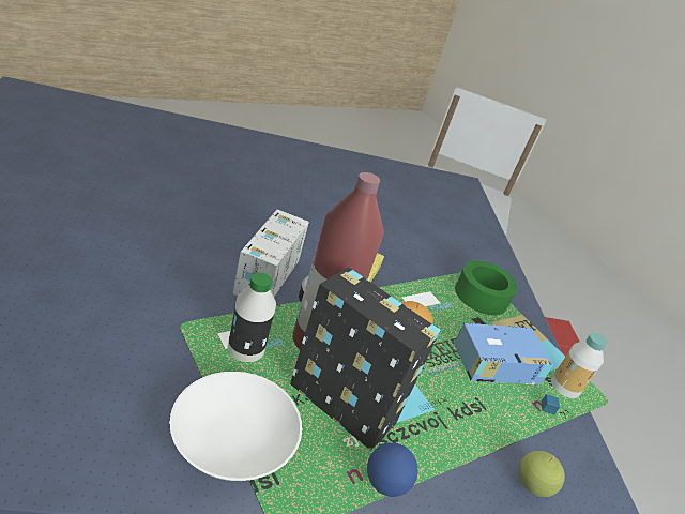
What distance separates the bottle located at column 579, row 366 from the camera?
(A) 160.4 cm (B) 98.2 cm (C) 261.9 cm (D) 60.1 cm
(B) 98.2 cm
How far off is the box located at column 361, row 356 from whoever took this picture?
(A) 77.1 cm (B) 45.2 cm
(A) 77.1 cm
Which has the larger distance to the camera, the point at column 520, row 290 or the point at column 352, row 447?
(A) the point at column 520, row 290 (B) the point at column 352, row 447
(A) the point at column 520, row 290
